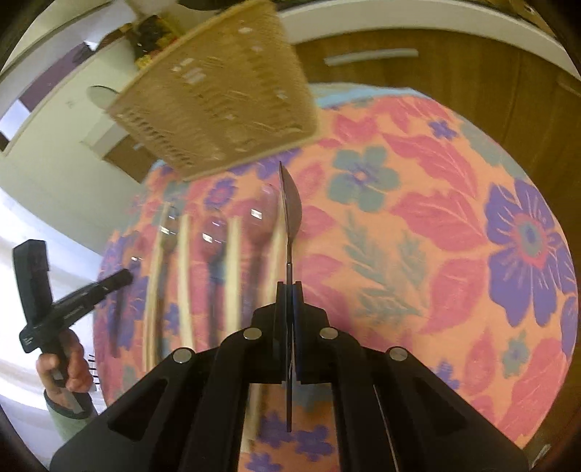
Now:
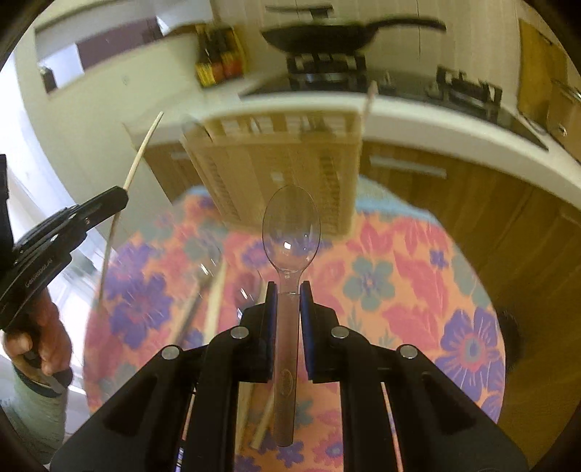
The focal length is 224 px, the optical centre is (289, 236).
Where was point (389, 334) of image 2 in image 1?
[409, 237]
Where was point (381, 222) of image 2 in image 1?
[355, 109]
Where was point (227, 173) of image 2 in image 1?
[151, 116]
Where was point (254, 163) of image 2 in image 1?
[168, 88]
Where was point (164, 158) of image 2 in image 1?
[129, 153]
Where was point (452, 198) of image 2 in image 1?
[436, 80]
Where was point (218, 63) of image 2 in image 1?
[156, 50]
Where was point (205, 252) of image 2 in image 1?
[169, 215]
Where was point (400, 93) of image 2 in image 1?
out of view
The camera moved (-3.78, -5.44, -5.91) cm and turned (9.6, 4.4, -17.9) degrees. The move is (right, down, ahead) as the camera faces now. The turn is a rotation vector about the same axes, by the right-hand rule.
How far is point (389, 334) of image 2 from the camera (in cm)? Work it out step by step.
In image 1: (409, 237)
Lens distortion: too large to triangulate
Depth ≈ 19.6 cm
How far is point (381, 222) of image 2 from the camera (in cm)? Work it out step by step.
In image 1: (355, 109)
Lens distortion: too large to triangulate
Depth ≈ 28.4 cm
